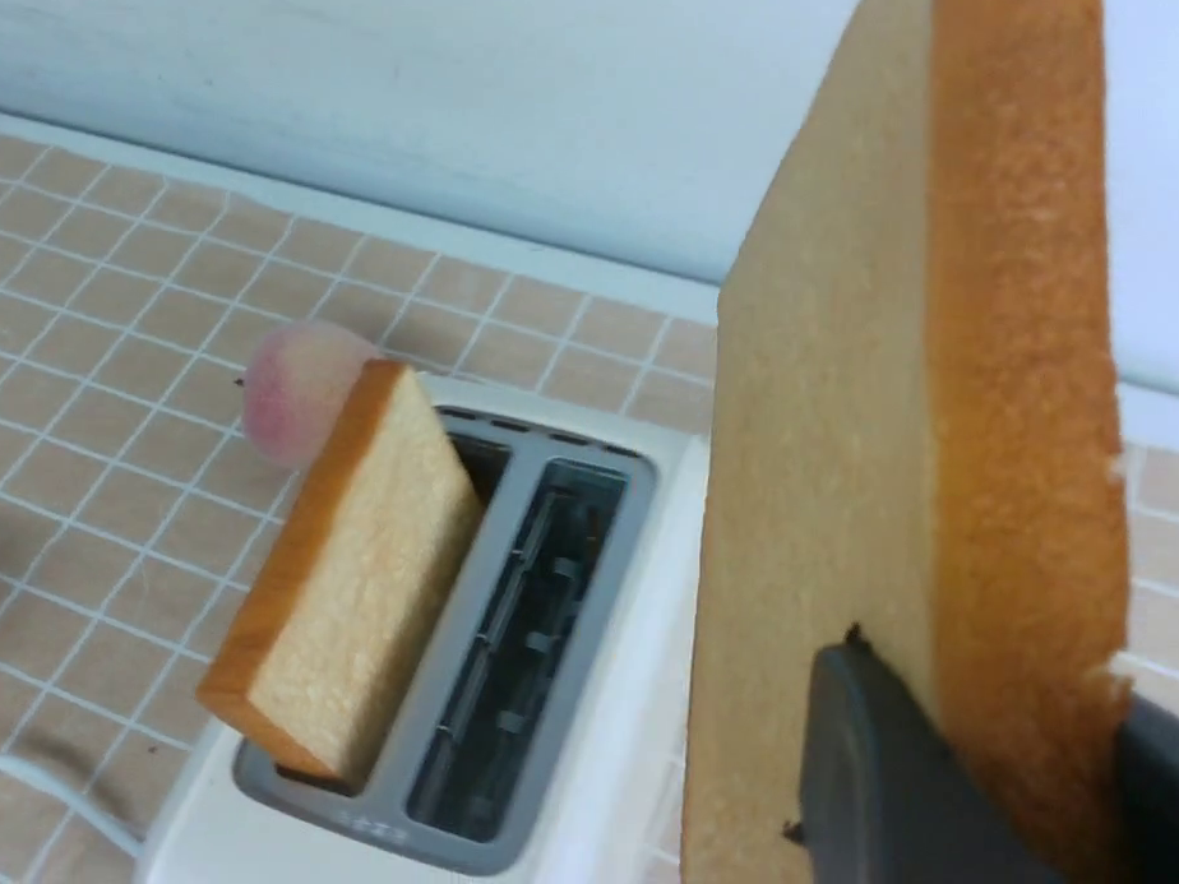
Check the length of the toast slice at (308, 677). [centimeters]
10.8
